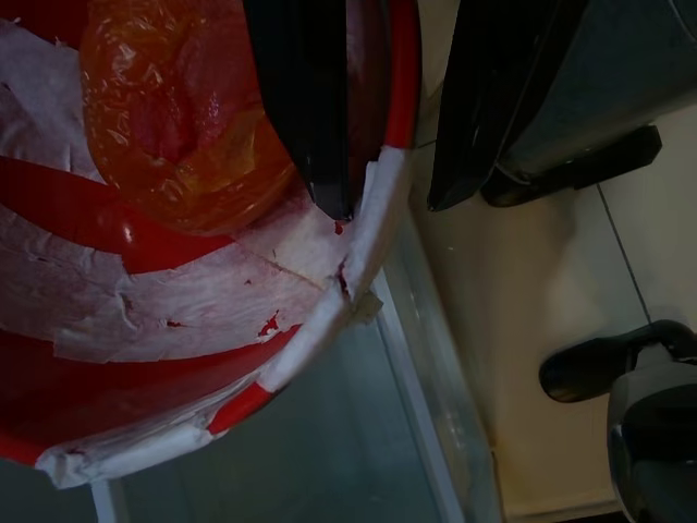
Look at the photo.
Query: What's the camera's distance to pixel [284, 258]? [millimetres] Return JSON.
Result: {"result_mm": 136}
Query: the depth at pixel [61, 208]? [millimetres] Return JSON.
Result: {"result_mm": 154}
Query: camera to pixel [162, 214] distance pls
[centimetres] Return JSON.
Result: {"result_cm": 11}
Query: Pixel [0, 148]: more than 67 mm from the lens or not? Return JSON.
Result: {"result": true}
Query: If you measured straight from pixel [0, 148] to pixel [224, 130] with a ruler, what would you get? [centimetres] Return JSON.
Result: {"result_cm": 10}
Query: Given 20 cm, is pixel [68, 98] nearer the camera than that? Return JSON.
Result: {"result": true}
